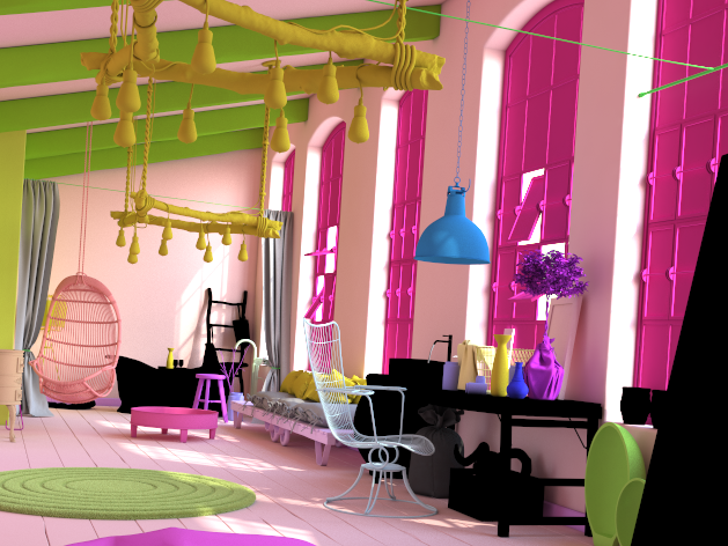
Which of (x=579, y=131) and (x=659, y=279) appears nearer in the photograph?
(x=659, y=279)

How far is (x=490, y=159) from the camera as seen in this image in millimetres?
8358

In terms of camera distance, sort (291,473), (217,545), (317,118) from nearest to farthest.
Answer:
1. (217,545)
2. (291,473)
3. (317,118)

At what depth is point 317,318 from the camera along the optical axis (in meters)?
12.9

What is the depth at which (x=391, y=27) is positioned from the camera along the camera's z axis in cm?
910

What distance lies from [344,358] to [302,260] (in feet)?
7.48

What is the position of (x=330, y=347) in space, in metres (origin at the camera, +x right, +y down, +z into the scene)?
(-0.40, 0.89, 12.16)

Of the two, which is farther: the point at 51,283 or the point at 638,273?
the point at 51,283

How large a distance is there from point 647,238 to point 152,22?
3.40 meters

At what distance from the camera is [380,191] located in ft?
34.5

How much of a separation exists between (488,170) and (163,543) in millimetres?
5857

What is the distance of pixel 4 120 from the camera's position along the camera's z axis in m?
9.91

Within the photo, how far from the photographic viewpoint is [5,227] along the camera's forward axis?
1078 cm

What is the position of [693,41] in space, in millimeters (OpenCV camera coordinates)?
(1943, -1361, 6153)

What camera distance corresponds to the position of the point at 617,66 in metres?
6.49

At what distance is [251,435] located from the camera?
36.8 ft

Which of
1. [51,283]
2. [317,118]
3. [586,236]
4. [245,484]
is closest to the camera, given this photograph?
[586,236]

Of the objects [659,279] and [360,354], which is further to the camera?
[360,354]

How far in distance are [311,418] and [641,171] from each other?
4.15m

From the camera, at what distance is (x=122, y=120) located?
192 inches

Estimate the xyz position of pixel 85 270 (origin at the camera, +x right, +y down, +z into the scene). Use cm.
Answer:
(-383, -3, 1419)

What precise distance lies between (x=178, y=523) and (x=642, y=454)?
8.82ft

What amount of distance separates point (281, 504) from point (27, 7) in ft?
11.2
